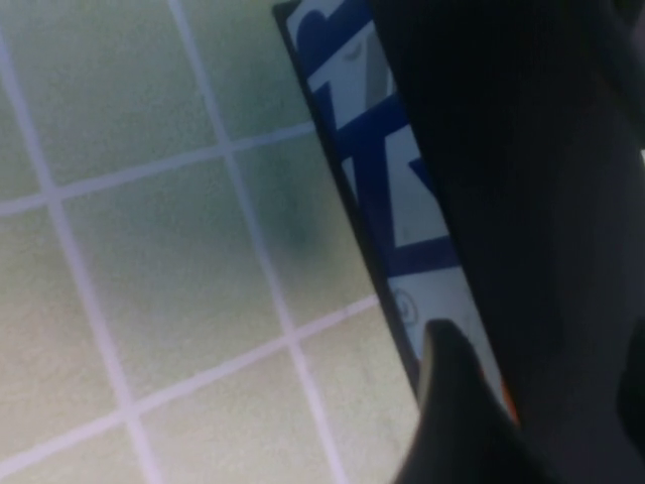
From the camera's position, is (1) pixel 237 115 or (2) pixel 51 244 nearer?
(2) pixel 51 244

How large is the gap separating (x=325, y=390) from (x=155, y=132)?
0.238ft

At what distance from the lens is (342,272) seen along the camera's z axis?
0.508 ft

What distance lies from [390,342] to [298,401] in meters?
0.029

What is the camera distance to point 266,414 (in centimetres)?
14.2

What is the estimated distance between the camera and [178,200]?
5.48 inches

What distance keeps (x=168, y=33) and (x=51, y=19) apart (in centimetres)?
2.5

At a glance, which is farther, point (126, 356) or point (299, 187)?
point (299, 187)

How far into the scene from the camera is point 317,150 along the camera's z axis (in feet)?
0.513

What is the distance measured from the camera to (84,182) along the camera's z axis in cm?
13.1

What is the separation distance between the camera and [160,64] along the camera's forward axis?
0.464ft

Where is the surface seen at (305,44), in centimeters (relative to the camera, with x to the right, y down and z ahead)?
(-0.4, -5.2, 15.1)

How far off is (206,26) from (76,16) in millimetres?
29

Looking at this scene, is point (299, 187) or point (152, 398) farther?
point (299, 187)

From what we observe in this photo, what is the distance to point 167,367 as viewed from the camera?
5.26 inches

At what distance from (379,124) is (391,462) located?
84mm

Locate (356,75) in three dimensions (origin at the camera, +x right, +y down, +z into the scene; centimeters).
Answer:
(0.8, -4.1, 13.9)

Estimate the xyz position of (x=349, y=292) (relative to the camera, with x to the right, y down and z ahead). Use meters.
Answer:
(0.007, 0.010, 0.155)

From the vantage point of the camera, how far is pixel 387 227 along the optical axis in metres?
0.150

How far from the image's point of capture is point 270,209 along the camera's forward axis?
0.149 metres

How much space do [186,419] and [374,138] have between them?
0.249ft
